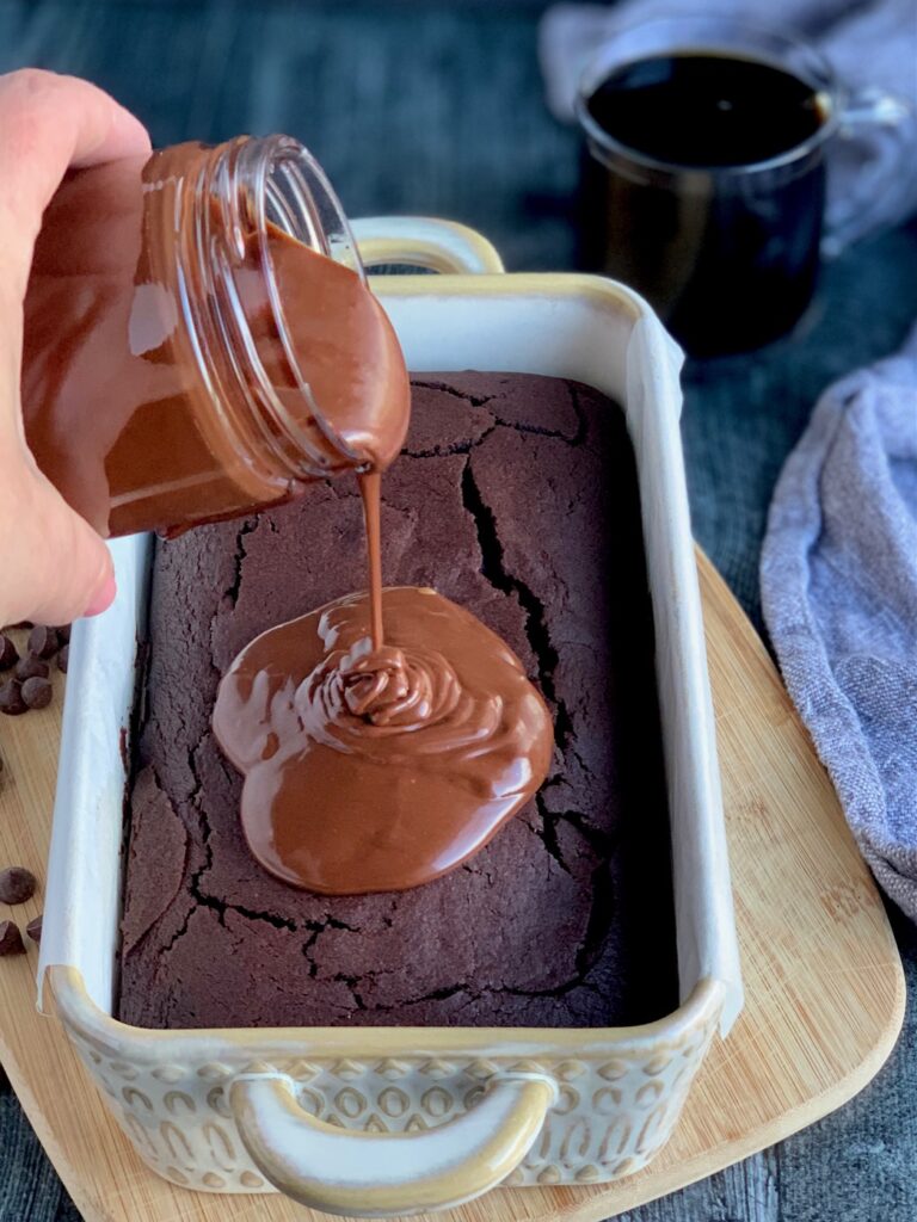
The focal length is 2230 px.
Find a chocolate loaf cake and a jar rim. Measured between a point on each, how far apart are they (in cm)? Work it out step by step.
Chocolate loaf cake: pixel (549, 868), depth: about 46.6 cm
Jar rim: pixel (313, 226), depth: about 47.4 cm
Difference across the image: about 14.4 cm
Depth difference = 47.4 - 46.6 = 0.8 cm
Distance = sqrt(difference across the image^2 + depth difference^2) = sqrt(14.4^2 + 0.8^2) = 14.4 cm
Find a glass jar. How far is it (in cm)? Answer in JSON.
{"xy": [202, 338], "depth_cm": 41.1}
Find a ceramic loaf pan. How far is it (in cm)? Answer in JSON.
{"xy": [413, 1078], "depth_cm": 42.1}
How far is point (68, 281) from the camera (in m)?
0.415
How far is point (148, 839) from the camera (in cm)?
47.6
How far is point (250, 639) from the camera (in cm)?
50.2
